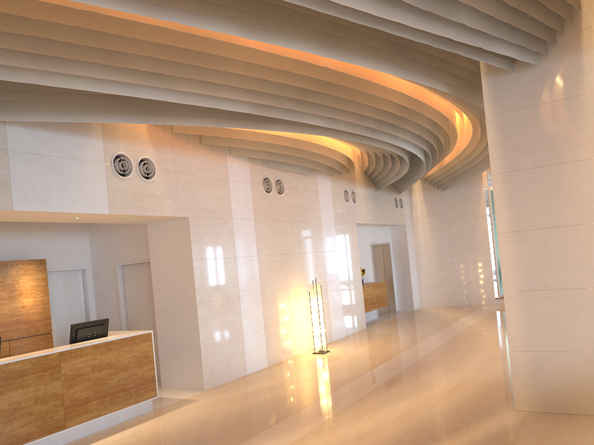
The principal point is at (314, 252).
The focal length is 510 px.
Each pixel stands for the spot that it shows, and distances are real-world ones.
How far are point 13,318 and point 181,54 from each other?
197 inches

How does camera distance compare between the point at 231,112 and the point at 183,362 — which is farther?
the point at 183,362

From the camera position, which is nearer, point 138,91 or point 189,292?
point 138,91

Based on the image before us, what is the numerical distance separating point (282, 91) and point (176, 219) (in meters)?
2.95

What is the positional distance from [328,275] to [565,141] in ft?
21.9

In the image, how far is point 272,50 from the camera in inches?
206

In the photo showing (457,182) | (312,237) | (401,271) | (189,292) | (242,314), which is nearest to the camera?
(189,292)

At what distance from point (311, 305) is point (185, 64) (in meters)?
5.74

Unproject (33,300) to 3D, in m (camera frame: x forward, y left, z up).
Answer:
(7.80, 4.26, -0.73)

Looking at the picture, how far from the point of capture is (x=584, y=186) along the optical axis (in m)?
5.01

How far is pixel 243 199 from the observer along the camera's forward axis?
8.85 meters

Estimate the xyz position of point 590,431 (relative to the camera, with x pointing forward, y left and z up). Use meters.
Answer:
(4.64, -2.49, -1.62)

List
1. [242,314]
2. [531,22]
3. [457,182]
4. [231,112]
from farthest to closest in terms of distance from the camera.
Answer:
[457,182]
[242,314]
[231,112]
[531,22]

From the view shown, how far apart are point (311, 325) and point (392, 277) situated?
5839 mm

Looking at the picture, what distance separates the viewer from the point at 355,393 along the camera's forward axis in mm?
6680

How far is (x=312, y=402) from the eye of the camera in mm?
6463

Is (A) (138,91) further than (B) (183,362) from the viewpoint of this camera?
No

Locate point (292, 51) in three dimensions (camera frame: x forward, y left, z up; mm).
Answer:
(5416, 233, 2117)

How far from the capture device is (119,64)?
460 centimetres

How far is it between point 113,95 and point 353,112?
3.05 metres

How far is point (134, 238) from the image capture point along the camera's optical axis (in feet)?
28.1

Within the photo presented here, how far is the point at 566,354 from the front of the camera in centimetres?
514

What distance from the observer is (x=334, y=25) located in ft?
14.3
